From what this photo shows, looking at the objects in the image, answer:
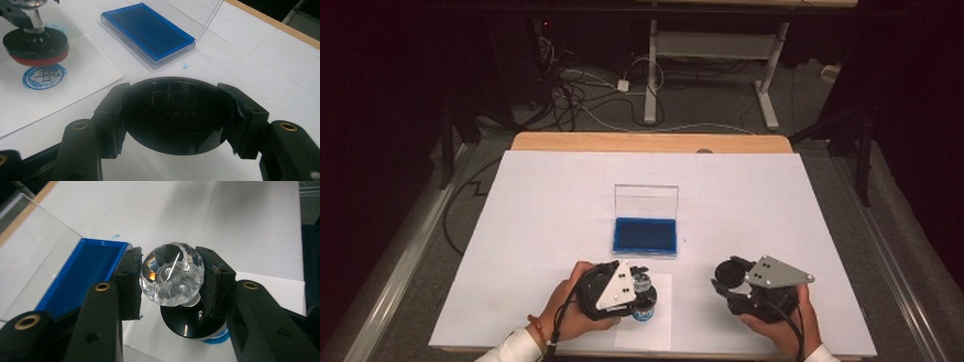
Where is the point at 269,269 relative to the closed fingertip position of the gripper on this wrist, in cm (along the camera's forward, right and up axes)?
(5.2, 10.2, -0.3)

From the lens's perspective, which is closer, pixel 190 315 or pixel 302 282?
pixel 190 315

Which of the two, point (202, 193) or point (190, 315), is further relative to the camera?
point (202, 193)

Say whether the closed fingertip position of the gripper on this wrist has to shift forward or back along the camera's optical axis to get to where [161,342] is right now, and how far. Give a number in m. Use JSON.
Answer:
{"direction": "forward", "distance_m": 0.047}

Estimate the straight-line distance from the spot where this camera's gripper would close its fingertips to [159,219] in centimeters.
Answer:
15.0

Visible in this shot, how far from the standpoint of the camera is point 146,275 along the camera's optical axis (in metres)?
0.073

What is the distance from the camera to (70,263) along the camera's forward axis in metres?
0.224

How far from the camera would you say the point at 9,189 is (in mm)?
1309

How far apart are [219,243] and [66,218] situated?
288mm

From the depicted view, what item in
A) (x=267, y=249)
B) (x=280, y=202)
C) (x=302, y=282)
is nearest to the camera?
(x=302, y=282)

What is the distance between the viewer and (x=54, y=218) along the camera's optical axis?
32.8cm

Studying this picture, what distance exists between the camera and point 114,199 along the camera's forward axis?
301 millimetres

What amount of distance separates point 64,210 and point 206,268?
361 millimetres

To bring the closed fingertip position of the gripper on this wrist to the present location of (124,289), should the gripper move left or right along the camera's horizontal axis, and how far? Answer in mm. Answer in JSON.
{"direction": "left", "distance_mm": 19}

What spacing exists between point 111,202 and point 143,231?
117mm

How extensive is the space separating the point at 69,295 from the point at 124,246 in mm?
89

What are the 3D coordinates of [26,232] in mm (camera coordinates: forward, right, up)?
(332, -273, 80)

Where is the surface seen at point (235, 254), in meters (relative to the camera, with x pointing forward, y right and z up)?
(0.178, 0.082, 0.019)

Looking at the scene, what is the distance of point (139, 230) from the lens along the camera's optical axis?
241 mm

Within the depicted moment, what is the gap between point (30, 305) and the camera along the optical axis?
0.228m

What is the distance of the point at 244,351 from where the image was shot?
0.057 metres

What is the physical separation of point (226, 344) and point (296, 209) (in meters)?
0.171

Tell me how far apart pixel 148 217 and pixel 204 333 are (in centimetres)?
20.2

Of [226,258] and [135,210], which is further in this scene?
[135,210]

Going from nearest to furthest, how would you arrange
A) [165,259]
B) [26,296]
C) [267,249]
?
[165,259], [267,249], [26,296]

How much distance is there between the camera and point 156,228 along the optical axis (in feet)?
0.761

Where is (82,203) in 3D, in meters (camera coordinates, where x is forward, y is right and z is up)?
(0.329, -0.158, 0.139)
